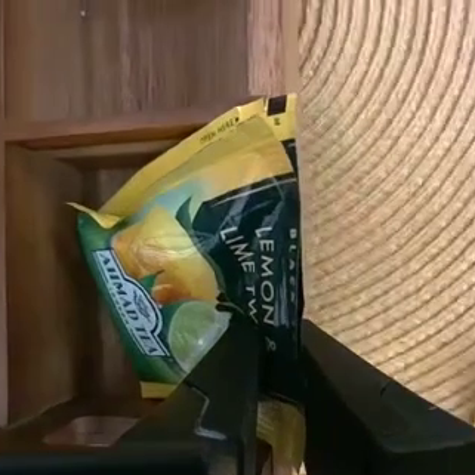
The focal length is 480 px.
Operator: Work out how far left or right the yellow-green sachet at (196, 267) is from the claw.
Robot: 0.020 meters left
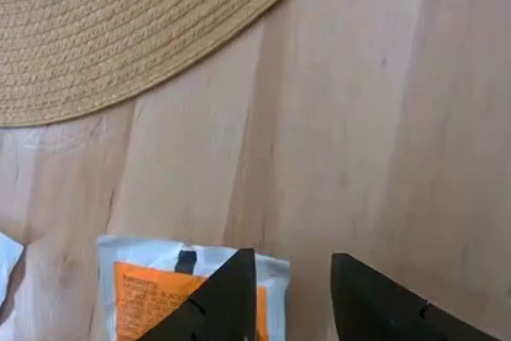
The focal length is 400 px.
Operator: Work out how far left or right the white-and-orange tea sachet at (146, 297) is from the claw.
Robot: 0.049 meters left
